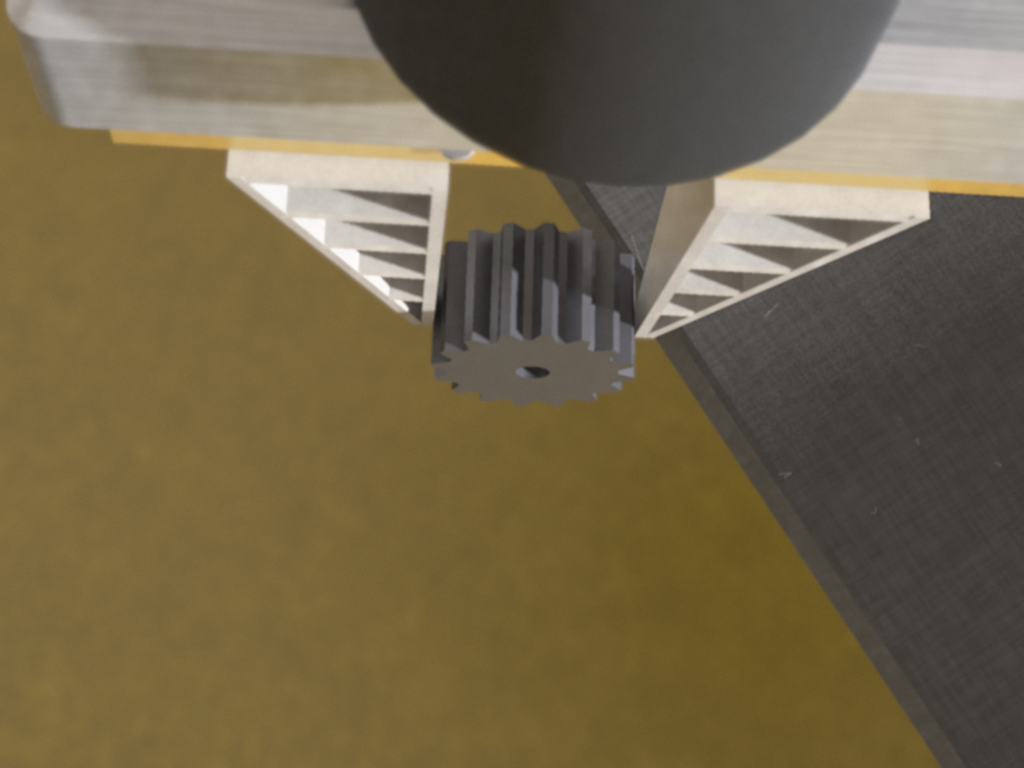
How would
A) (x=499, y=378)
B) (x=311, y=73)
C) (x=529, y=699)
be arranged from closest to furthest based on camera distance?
(x=311, y=73) → (x=499, y=378) → (x=529, y=699)

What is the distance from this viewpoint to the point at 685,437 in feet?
4.63

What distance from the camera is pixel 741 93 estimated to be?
7.02 inches

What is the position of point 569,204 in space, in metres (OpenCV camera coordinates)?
(0.016, -0.050, 0.502)

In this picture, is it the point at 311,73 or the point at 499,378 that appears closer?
the point at 311,73

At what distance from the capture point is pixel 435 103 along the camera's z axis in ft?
0.64

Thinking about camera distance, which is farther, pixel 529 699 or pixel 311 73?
pixel 529 699

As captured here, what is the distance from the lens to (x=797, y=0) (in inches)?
6.44

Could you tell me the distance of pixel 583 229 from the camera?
304 mm

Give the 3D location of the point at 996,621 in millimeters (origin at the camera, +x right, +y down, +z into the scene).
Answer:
(124, 61, 456)

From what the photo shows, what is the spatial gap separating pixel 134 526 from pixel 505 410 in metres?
0.30

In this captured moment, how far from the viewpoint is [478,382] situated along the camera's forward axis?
1.041ft

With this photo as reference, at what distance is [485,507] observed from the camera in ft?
4.59

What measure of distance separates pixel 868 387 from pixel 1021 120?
257mm

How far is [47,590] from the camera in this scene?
4.529 ft

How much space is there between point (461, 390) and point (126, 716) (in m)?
1.11

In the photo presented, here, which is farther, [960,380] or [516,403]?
[960,380]

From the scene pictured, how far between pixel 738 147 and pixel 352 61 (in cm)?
4.7

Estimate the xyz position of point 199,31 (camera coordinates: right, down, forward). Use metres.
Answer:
(-0.036, -0.040, 0.204)

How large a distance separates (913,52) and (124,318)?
49.91 inches

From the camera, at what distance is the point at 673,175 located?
193mm

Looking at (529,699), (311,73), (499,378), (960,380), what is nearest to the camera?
(311,73)

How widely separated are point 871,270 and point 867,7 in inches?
12.05
